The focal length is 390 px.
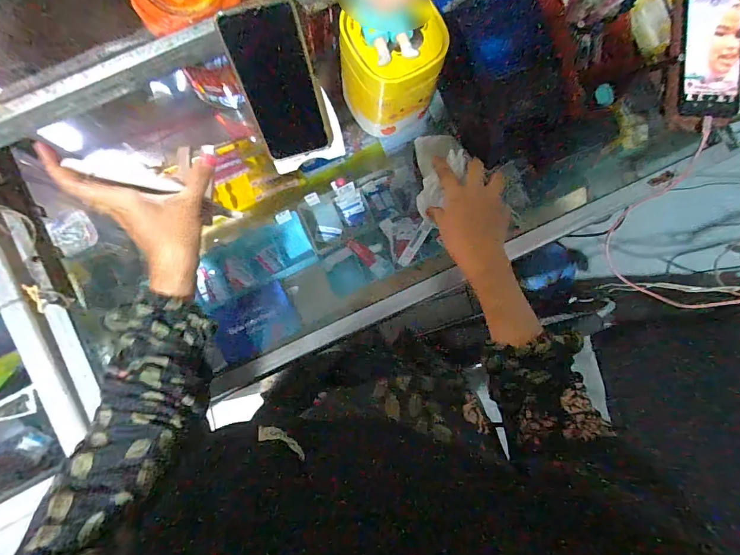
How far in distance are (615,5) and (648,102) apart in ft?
0.52

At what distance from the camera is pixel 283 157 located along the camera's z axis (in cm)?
50.3

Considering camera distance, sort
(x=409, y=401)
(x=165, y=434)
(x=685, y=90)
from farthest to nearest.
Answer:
(x=685, y=90) → (x=409, y=401) → (x=165, y=434)

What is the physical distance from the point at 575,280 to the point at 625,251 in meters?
0.19

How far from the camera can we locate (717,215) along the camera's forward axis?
28.52 inches

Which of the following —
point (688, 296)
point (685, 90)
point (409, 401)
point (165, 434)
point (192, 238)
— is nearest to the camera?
point (165, 434)

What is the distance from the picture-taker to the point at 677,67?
0.50 meters

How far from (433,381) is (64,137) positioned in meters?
0.91

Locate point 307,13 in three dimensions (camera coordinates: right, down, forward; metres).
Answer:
(-0.065, -0.274, 0.415)

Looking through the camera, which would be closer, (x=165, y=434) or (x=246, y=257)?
(x=165, y=434)

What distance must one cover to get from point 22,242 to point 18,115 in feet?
0.59

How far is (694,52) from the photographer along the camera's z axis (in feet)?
1.61

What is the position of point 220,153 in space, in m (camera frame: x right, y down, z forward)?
(-0.317, -0.264, 0.858)

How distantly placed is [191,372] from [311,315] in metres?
0.27

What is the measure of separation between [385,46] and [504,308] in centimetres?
30.7

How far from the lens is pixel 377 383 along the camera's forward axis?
441mm

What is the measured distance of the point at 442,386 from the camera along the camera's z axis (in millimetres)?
424

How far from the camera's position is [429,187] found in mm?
513

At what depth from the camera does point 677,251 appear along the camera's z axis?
83.5 cm

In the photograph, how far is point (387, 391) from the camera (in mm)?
435

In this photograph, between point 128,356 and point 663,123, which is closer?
point 128,356

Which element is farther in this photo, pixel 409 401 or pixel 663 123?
pixel 663 123

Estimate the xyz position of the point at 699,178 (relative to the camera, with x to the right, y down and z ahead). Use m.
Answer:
(0.653, -0.195, 0.752)
